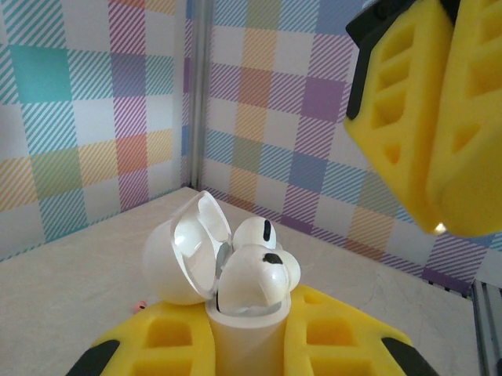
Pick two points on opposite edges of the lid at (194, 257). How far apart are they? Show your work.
Real span ≈ 1.9 cm
Endpoints: (165, 222), (215, 282)
Span in the image = √((215 - 165)² + (282 - 222)²) = 78 px
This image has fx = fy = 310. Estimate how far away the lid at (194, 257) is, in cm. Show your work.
Depth = focal length · real span / span in the image = 310 · 1.9 / 78 = 7.6 cm
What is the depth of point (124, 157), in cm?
70.7
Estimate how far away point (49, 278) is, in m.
0.49
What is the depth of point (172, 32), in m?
0.72
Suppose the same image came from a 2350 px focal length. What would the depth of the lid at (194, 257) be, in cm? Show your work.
Depth = focal length · real span / span in the image = 2350 · 1.9 / 78 = 57.2 cm
